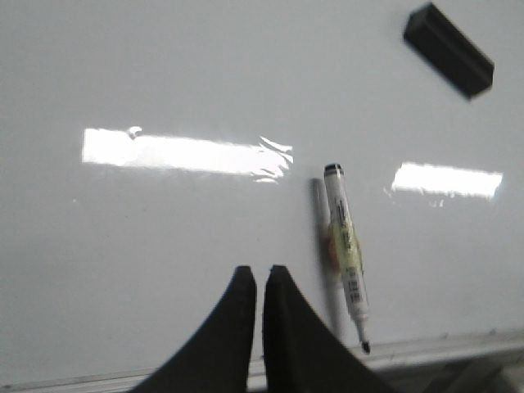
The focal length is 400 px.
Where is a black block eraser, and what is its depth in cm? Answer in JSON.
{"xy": [448, 49], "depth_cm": 45.3}
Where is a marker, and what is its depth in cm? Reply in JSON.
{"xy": [345, 246], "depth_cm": 29.6}
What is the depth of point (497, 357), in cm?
35.7
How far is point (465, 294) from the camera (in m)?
0.366
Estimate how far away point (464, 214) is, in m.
0.402
